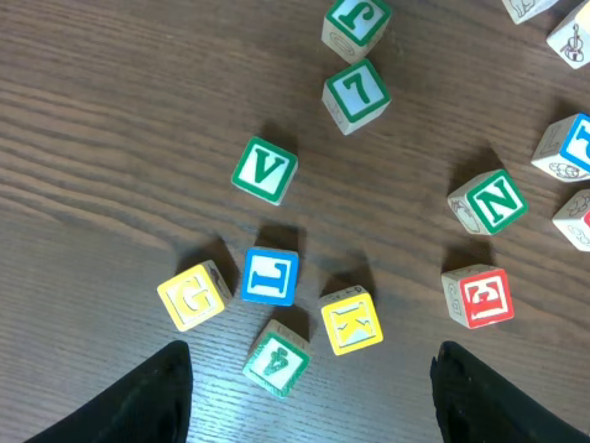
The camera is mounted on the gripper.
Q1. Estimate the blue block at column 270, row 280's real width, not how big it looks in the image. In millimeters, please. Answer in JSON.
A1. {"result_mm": 30}

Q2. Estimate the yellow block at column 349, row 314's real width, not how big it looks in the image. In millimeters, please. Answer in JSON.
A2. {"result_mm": 29}

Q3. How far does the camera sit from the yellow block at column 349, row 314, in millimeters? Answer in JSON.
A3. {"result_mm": 233}

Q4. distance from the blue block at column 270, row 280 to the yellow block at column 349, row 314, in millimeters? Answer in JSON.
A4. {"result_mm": 50}

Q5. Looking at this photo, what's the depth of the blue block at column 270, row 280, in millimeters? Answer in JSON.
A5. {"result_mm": 232}

